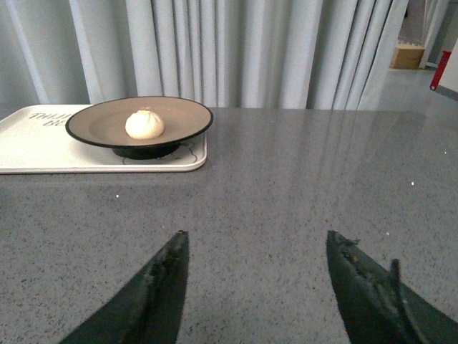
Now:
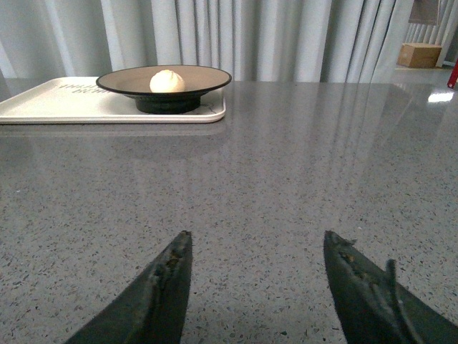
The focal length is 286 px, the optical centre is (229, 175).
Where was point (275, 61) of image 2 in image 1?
[261, 87]
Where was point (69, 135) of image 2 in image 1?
[36, 192]
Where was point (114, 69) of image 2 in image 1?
[90, 95]
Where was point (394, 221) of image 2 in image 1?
hidden
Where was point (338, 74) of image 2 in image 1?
[325, 100]
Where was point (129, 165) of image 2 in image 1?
[100, 240]
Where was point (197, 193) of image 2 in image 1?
hidden
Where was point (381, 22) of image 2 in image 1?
[368, 50]
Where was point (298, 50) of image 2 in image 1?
[283, 75]
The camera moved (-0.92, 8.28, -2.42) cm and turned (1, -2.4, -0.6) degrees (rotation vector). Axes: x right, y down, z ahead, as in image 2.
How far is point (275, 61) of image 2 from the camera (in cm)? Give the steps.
Match in image 1: (261, 87)
Lens distortion: small
Corrected for the turn = (261, 87) rotated by (-1, 2.4, 0.6) degrees = (274, 92)
Parallax in y = 92 - 61 = 31 px
Pixels from centre = 92 - 175 = -83 px
Depth = (focal length * move down - pixels from centre * move ahead) / parallax = (286 * 8.28 - (-83) * (-2.42)) / 31 = (2368.08 - 200.86) / 31 = 2167.22 / 31 = 69.9 cm
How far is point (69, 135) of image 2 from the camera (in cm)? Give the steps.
Match in image 1: (36, 192)
Lens distortion: small
Corrected for the turn = (36, 192) rotated by (-1, 2.4, 0.6) degrees = (53, 195)
Parallax in y = 195 - 135 = 60 px
Pixels from centre = 195 - 175 = 20 px
Depth = (focal length * move down - pixels from centre * move ahead) / parallax = (286 * 8.28 - 20 * (-2.42)) / 60 = (2368.08 - (-48.4)) / 60 = 2416.48 / 60 = 40.3 cm
